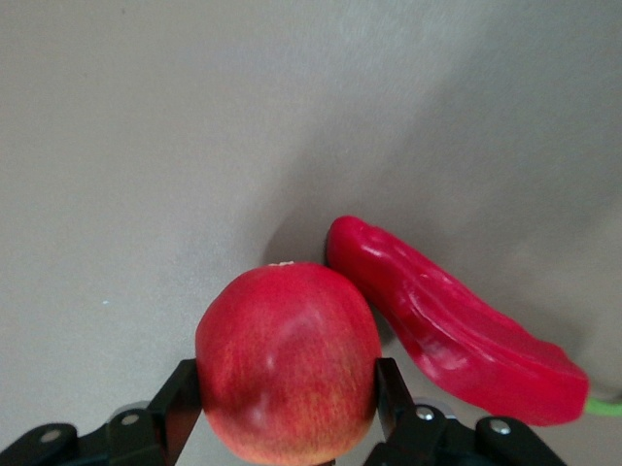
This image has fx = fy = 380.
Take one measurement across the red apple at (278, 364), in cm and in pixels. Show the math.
Actual size: about 6.3 cm
Opposite edges: (196, 364), (374, 364)
Size in pixels = 374 - 196 = 178 px
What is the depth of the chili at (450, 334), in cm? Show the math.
Actual size: about 11.3 cm
Opposite edges: (325, 249), (575, 419)
Size in pixels = sqrt((575 - 325)^2 + (419 - 249)^2) = 302 px
Distance from the camera = focal length * actual size / size in pixels = 380 * 11.3 / 302 = 14.2 cm
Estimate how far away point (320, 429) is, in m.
0.12
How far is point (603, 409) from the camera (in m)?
0.18
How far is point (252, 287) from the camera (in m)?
0.13
